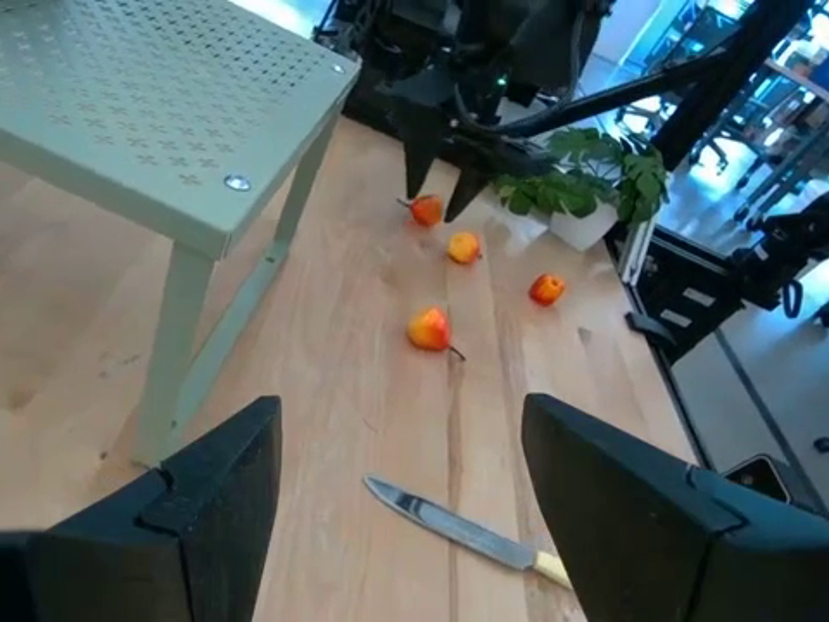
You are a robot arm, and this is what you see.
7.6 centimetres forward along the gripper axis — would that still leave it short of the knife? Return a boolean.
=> True
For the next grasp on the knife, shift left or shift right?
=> Right.
